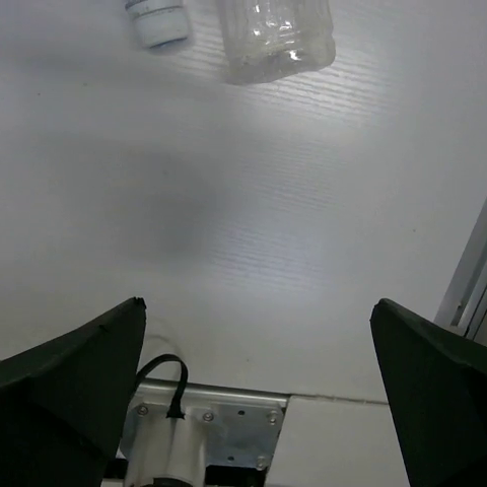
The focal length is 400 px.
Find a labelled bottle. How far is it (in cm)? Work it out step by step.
Pixel: (276, 40)
Endpoints: (224, 43), (332, 31)
Size in pixels = √((332 − 224)² + (43 − 31)²) = 109 px
Physical size ≈ 7.1 cm
Depth = focal length × physical size / size in pixels = 400 × 7.1 / 109 = 26.1 cm
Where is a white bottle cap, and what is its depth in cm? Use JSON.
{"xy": [159, 20], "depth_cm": 20.9}
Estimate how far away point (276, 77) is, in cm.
26.9
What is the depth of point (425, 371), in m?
0.101
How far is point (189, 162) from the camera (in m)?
0.286
